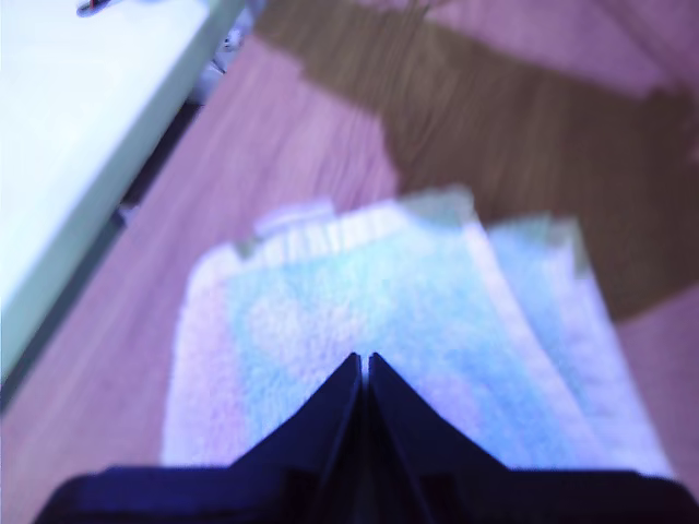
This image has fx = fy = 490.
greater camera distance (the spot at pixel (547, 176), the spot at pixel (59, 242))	the spot at pixel (59, 242)
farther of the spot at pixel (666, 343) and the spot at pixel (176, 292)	the spot at pixel (176, 292)
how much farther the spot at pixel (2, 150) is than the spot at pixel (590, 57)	5.1 centimetres
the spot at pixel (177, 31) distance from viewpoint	31.5 centimetres
